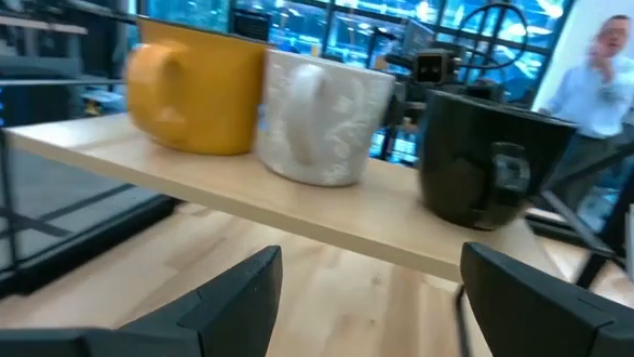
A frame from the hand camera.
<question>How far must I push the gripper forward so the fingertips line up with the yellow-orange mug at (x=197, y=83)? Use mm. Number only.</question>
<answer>174</answer>
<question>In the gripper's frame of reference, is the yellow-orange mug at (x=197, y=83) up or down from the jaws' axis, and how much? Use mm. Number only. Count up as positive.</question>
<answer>47</answer>
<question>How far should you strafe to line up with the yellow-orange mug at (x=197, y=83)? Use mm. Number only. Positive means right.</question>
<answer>-115</answer>
